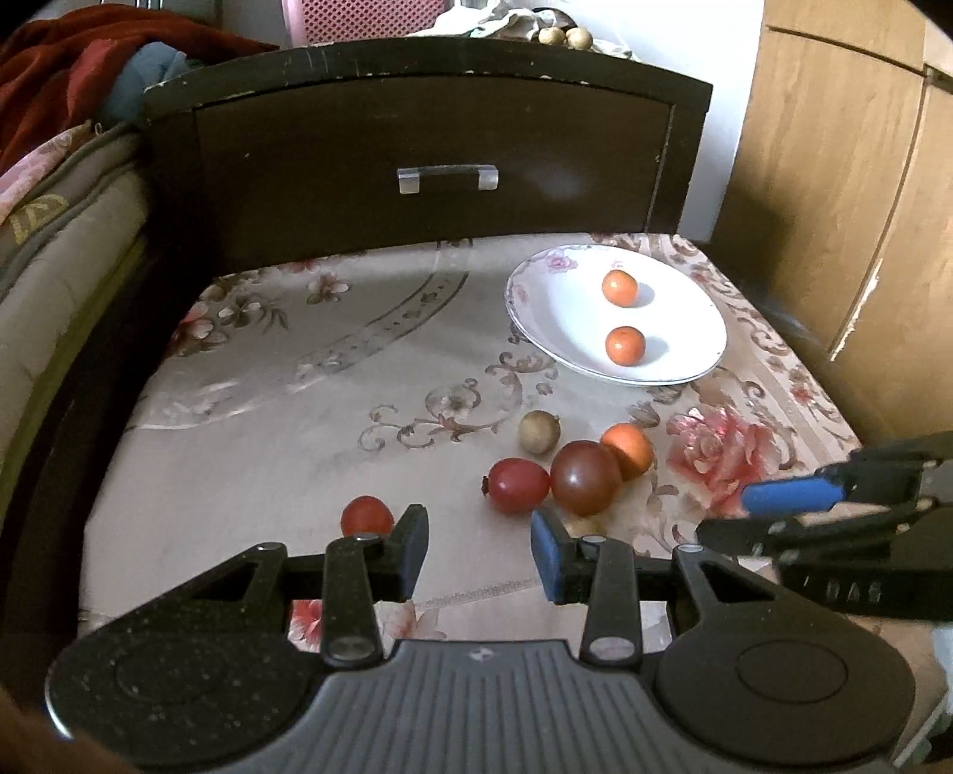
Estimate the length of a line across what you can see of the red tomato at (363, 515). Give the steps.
True span: about 2.7 cm
Edges: (341, 516), (392, 514)
Apparent span = sqrt((392 - 341)^2 + (516 - 514)^2) = 51 px
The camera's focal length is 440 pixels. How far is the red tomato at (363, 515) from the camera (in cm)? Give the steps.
Distance from the camera = focal length * true span / apparent span = 440 * 2.7 / 51 = 23.3 cm
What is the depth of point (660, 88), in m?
0.325
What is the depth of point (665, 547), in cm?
23.7
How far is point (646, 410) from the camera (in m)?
0.307
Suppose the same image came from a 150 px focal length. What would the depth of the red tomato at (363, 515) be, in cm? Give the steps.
Distance from the camera = focal length * true span / apparent span = 150 * 2.7 / 51 = 7.9 cm
